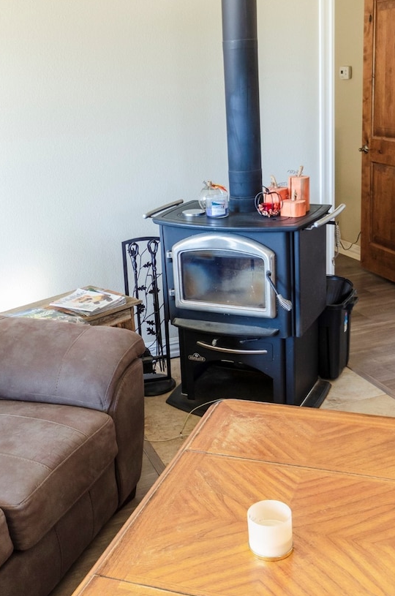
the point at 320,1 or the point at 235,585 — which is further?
the point at 320,1

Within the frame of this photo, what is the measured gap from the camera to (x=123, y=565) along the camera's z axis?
1351 millimetres

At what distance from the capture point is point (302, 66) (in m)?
3.40

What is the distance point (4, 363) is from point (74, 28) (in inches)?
65.2

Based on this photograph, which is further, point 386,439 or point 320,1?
point 320,1

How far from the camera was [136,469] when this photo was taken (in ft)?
7.56

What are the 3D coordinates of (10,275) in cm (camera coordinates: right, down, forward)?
(-89, -11, 314)

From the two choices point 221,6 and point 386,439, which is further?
point 221,6

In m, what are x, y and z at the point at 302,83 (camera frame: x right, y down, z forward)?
(0.55, -1.12, 3.43)

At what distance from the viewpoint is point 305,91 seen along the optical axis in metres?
3.44

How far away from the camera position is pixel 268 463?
5.48 feet

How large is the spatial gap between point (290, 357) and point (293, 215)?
579mm

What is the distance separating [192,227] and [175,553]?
59.7 inches

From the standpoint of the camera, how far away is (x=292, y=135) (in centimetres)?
348

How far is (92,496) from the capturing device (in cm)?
203

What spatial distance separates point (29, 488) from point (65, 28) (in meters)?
2.14

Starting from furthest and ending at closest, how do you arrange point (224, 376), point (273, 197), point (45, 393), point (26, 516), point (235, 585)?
point (224, 376) → point (273, 197) → point (45, 393) → point (26, 516) → point (235, 585)

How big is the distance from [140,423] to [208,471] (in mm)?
699

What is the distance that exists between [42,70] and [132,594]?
2.41 m

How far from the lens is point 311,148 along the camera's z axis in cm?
354

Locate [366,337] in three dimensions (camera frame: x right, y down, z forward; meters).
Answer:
(0.93, 0.22, 3.66)

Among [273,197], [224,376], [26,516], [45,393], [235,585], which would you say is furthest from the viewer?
[224,376]

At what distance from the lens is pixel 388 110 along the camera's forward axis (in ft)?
14.0
